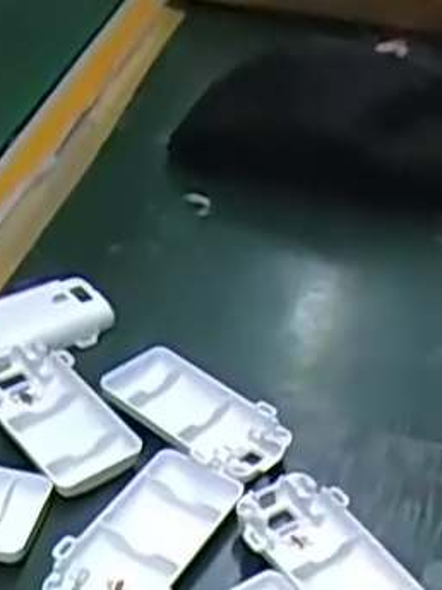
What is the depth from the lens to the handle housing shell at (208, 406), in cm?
47.5
